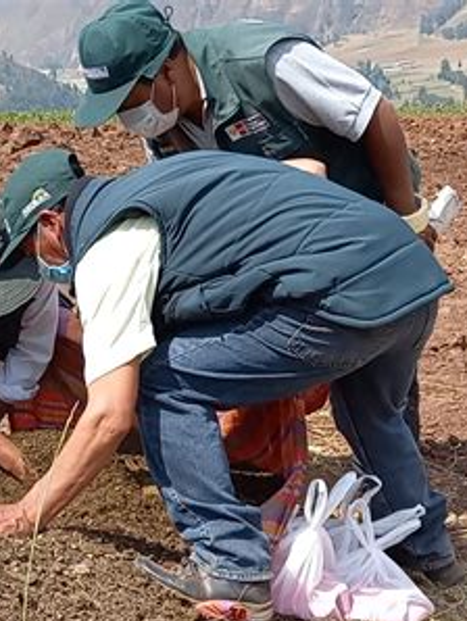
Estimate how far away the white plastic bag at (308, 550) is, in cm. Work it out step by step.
Edges: (313, 479), (322, 619)
Actual span ≈ 33.9 cm
Span in the image = √((322 - 313)² + (619 - 479)²) = 140 px
Focal length ≈ 1250 px
Distance from the camera = focal length × actual span / span in the image = 1250 × 33.9 / 140 = 302.7 cm
